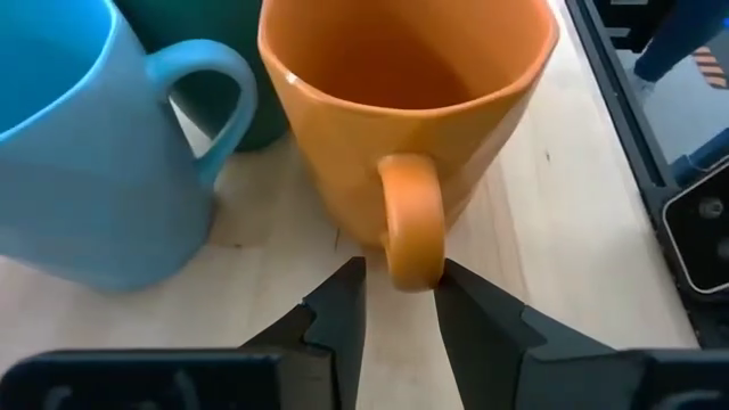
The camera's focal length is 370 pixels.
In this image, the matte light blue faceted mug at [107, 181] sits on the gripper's left.
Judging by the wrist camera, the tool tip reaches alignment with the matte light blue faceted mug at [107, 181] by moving up.
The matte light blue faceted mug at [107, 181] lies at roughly 11.2 cm from the camera.
